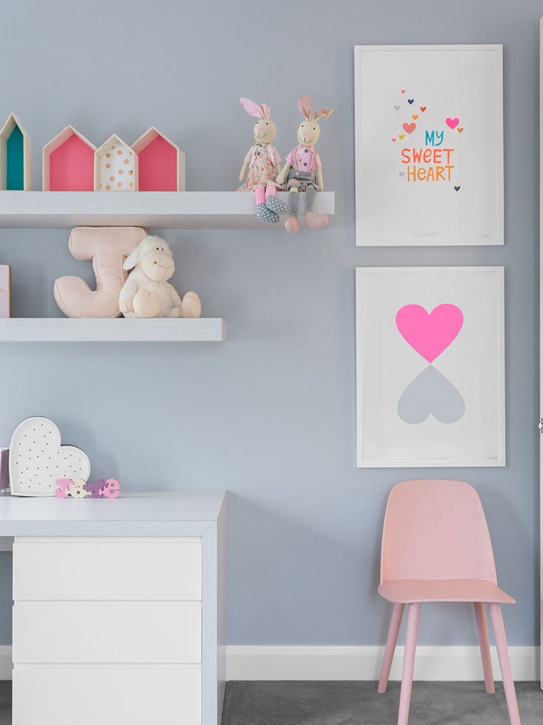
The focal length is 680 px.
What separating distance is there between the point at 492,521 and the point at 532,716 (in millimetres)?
647

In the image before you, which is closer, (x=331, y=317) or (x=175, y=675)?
(x=175, y=675)

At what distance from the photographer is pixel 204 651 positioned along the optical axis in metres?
2.04

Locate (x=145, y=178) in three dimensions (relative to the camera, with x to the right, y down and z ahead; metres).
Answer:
(-0.45, -0.65, 2.41)

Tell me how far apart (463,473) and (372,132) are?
131 centimetres

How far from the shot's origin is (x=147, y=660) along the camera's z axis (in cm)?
205

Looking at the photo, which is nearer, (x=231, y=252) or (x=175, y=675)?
(x=175, y=675)

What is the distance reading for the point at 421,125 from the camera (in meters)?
2.50

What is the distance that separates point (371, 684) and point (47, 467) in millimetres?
1418

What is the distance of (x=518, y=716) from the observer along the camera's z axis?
86.2 inches

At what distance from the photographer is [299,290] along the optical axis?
2544 millimetres

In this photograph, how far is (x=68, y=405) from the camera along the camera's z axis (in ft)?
8.34

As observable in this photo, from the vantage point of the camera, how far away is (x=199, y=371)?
2.55 metres

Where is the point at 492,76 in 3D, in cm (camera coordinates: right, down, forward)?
(81, -105, 250)

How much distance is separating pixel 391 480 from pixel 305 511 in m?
0.34

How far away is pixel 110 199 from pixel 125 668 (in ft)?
4.88

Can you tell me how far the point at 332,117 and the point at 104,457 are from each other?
59.9 inches

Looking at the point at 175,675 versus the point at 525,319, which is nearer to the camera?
the point at 175,675

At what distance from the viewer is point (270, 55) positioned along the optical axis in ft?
8.22

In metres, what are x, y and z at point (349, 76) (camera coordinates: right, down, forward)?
(0.29, -1.06, 2.51)

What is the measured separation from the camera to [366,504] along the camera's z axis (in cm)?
257
